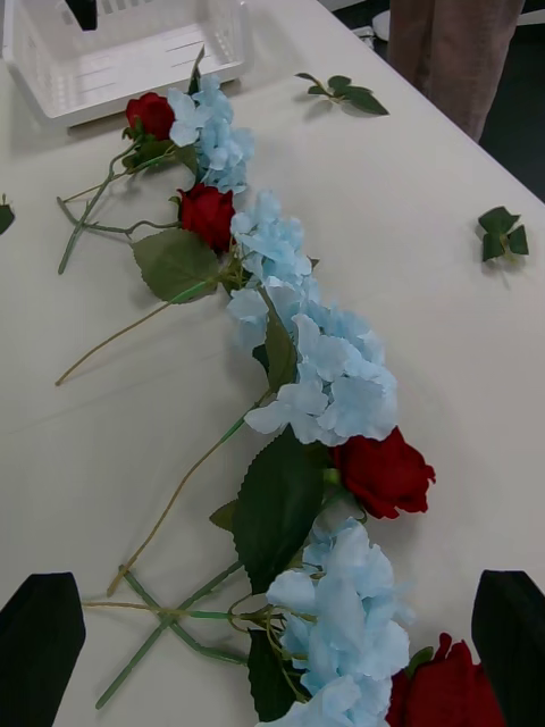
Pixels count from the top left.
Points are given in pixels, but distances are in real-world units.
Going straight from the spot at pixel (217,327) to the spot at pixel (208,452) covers 14.4 cm.
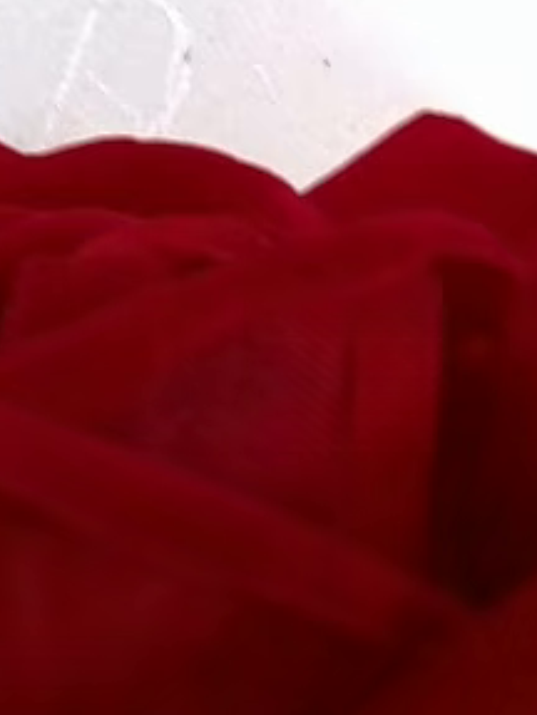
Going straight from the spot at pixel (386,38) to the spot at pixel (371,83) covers 0.5 cm.
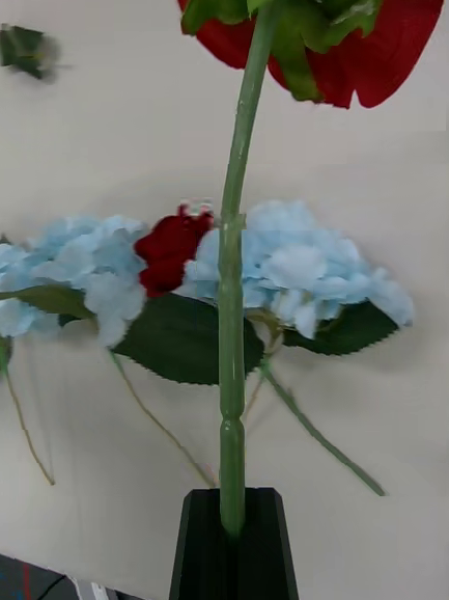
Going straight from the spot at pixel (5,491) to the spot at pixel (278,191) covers 53.8 cm.
